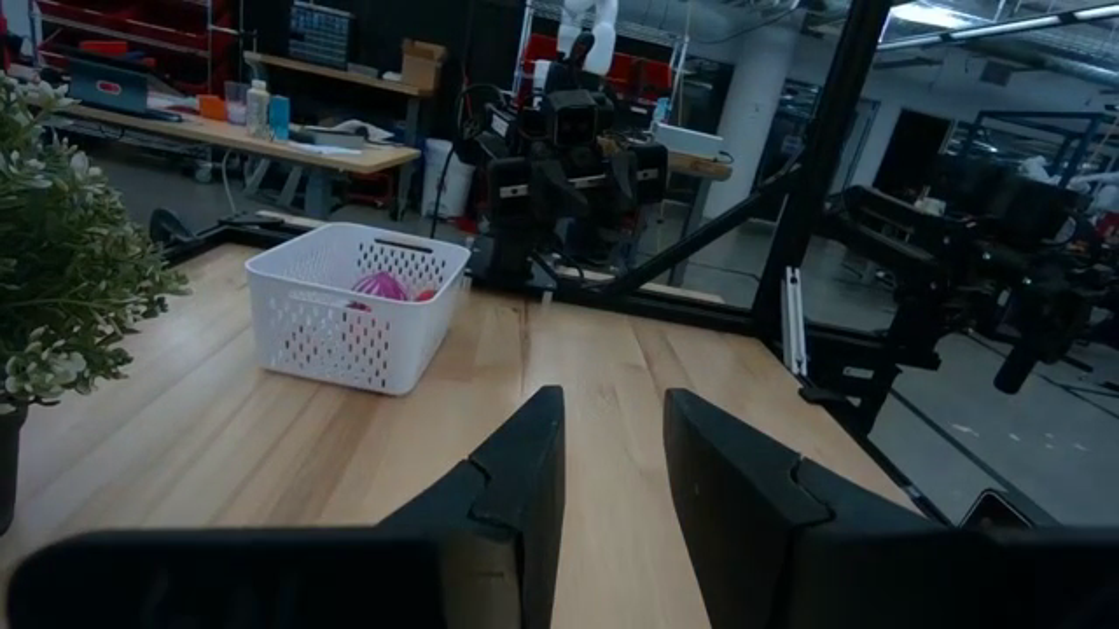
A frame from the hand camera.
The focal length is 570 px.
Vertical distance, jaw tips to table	19.6 cm
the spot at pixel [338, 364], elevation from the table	2.1 cm
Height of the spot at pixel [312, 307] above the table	6.7 cm
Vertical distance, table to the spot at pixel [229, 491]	0.0 cm
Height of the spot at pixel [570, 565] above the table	0.0 cm
